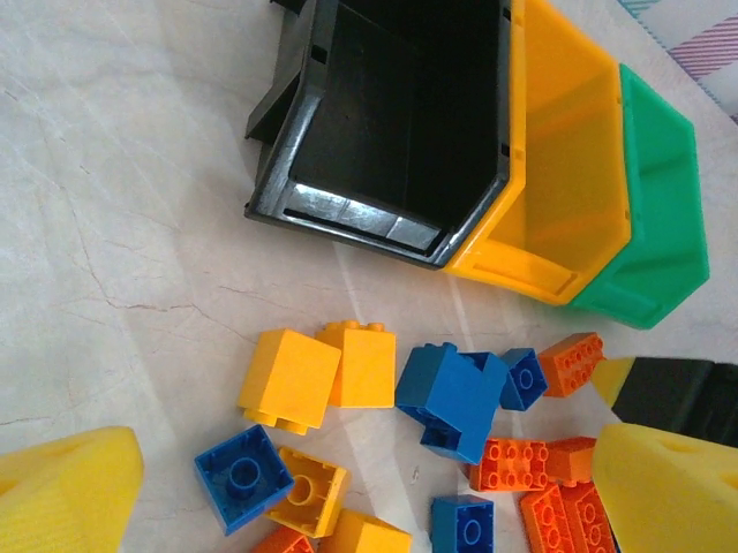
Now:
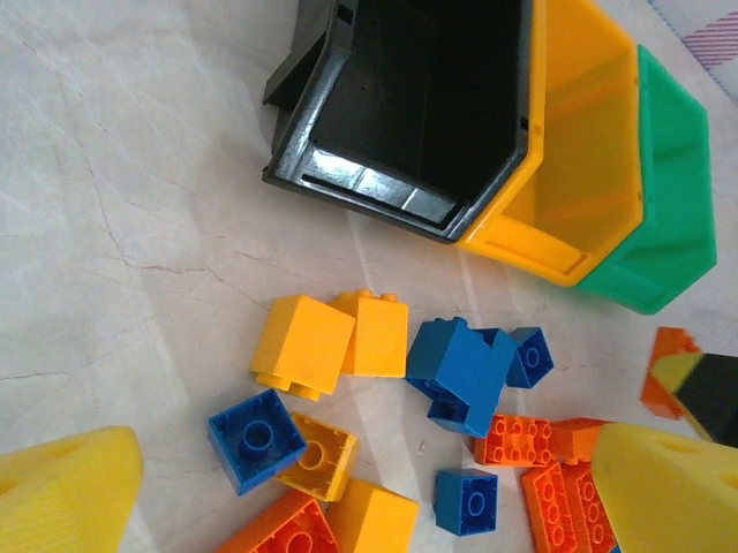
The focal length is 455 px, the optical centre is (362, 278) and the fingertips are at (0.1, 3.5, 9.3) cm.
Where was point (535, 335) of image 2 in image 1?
[528, 357]
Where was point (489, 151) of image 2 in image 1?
[472, 178]
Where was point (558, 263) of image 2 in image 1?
[548, 283]
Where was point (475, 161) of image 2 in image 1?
[459, 188]
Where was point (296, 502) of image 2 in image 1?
[286, 540]
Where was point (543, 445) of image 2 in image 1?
[540, 468]
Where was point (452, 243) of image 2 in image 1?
[439, 269]
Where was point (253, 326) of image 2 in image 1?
[240, 360]
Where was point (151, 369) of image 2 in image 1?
[137, 409]
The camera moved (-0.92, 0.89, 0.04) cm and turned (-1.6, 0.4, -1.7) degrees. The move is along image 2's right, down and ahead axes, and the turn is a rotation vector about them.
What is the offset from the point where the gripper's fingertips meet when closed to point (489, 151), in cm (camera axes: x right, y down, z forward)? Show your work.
In image 1: (472, 178)
Lens distortion: small
Corrected for the turn = (472, 178) rotated by (1.6, -0.4, 1.7) degrees = (472, 168)
Parallax in x = 472 − 489 = -17 px
Pixels from centre = 472 − 362 = 110 px
Depth = (focal length × move right − pixels from centre × move ahead) ÷ parallax = (455 × (-0.92) − 110 × 0.04) ÷ (-17) = (-418.6 − 4.4) ÷ (-17) = -423 ÷ (-17) = 24.9 cm
Right of the camera = (x − centre x) × depth ÷ focal length = (489 − 362) × 24.9 ÷ 455 = 7.0 cm
Down from the camera = (y − centre y) × depth ÷ focal length = (151 − 278) × 24.9 ÷ 455 = -7.0 cm
From the fingertips = (right, down, depth) − fingertips = (7.0, -7.0, 24.9) − (0.1, 3.5, 9.3) = (6.9, -10.5, 15.6) cm
Between the fingers? no
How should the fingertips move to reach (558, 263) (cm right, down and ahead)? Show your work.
In image 1: (548, 283)
Lens distortion: small
Corrected for the turn = (548, 283) rotated by (1.6, -0.4, 1.7) degrees = (544, 276)
Parallax in x = 544 − 558 = -14 px
Pixels from centre = 544 − 362 = 182 px
Depth = (focal length × move right − pixels from centre × move ahead) ÷ parallax = (455 × (-0.92) − 182 × 0.04) ÷ (-14) = (-418.6 − 7.28) ÷ (-14) = -425.88 ÷ (-14) = 30.4 cm
Right of the camera = (x − centre x) × depth ÷ focal length = (558 − 362) × 30.4 ÷ 455 = 13.1 cm
Down from the camera = (y − centre y) × depth ÷ focal length = (263 − 278) × 30.4 ÷ 455 = -1.0 cm
From the fingertips = (right, down, depth) − fingertips = (13.1, -1.0, 30.4) − (0.1, 3.5, 9.3) = (13.0, -4.5, 21.1) cm
Between the fingers? no
